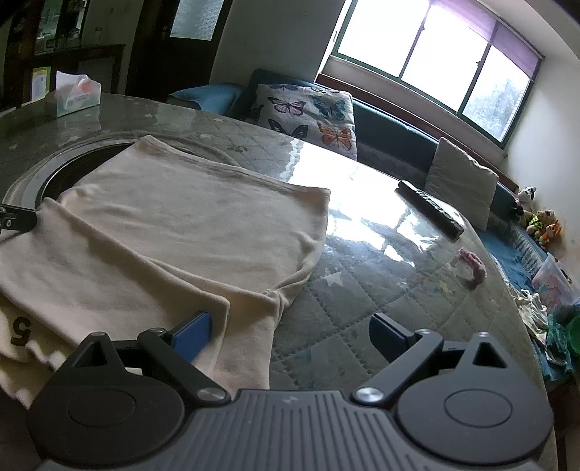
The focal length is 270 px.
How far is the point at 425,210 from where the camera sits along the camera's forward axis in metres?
0.468

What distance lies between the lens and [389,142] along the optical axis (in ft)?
5.304

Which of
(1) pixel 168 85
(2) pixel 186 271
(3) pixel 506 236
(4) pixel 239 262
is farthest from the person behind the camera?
(1) pixel 168 85

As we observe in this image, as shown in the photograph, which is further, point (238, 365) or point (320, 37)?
point (320, 37)

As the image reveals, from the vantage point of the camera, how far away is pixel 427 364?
0.070m

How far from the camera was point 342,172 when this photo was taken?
461 mm

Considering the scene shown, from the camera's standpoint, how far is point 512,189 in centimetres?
182.4

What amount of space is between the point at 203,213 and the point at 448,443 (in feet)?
0.846

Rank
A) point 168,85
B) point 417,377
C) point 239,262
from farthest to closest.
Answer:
point 168,85
point 239,262
point 417,377

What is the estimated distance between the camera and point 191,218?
24.3 centimetres

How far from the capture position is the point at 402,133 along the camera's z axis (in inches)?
61.69

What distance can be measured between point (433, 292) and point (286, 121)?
1319 millimetres

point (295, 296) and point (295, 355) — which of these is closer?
point (295, 355)

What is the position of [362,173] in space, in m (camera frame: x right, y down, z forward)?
(0.143, -0.154, 0.501)

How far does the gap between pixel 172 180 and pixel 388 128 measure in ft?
5.514

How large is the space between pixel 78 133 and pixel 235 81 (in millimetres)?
1719

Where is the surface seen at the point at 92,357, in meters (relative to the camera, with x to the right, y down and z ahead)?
(-0.067, 0.036, 0.069)

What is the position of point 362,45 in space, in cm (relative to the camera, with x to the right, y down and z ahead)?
(67.7, -192.3, 190.1)

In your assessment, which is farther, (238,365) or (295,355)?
(295,355)

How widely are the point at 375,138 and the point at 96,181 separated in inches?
67.77

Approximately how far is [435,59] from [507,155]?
4.054ft

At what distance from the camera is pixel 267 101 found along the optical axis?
53.88 inches

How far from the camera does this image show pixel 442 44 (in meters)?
1.673
